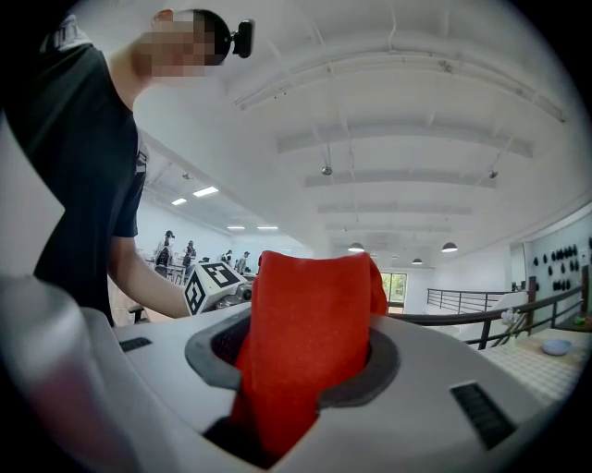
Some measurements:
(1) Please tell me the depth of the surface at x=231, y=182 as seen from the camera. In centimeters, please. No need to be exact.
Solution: Roughly 198 cm
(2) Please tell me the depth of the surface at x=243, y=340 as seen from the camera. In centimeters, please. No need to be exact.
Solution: Roughly 7 cm
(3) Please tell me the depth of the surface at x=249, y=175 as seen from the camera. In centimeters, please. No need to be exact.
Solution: Roughly 225 cm
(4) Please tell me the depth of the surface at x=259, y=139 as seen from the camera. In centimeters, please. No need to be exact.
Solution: Roughly 226 cm
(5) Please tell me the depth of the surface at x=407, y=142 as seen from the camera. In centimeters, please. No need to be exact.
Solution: Roughly 186 cm
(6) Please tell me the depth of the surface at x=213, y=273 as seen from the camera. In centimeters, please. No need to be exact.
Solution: Roughly 19 cm
